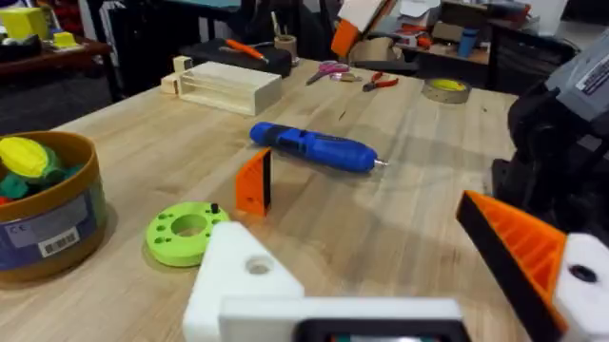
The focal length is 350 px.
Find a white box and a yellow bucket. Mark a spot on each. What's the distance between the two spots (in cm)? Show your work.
White box: pixel (228, 85), depth ≈ 68.0 cm
Yellow bucket: pixel (43, 214), depth ≈ 29.4 cm
Difference in the image plane ≈ 22.2 cm
Depth difference = 68.0 - 29.4 = 38.6 cm
Total distance = √(difference in the image plane² + depth difference²) = √(22.2² + 38.6²) = 44.5 cm
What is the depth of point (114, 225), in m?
0.40
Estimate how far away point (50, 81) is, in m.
3.12
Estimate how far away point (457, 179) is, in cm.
52.2
